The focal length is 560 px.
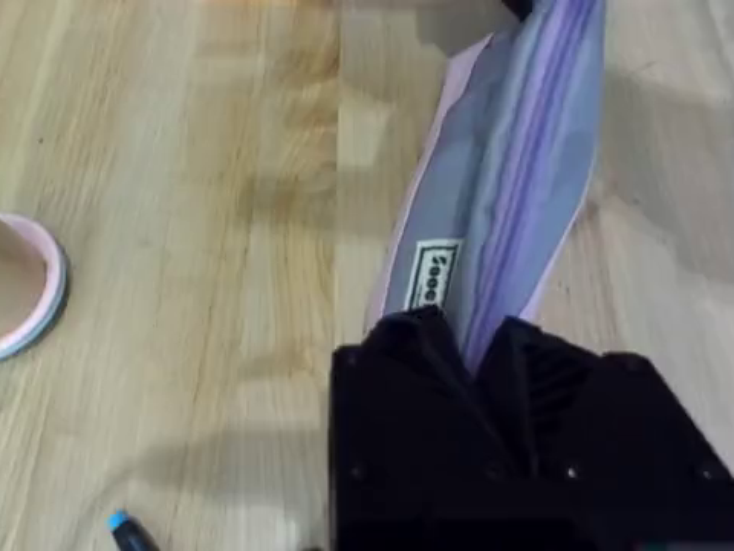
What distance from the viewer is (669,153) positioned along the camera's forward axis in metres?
0.316

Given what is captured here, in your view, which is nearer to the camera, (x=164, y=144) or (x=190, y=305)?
(x=190, y=305)

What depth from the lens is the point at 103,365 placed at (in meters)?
0.265

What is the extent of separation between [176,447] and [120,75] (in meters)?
0.233

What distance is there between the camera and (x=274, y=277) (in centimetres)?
28.4

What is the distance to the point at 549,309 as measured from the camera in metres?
0.280

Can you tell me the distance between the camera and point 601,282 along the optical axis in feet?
0.937

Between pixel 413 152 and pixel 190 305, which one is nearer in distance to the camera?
pixel 190 305

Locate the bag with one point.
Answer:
(506, 169)

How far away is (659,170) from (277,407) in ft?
0.775

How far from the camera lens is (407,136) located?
0.320 metres

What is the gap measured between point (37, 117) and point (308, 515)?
28.1cm

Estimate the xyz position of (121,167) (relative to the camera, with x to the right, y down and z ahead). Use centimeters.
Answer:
(-14.2, -6.2, 31.1)

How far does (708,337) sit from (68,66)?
39.1 centimetres

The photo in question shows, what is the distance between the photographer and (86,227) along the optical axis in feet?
0.969

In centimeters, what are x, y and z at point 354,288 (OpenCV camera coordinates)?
(-0.7, 0.7, 28.2)

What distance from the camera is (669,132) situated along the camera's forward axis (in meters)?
0.322

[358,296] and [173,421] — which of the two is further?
[358,296]
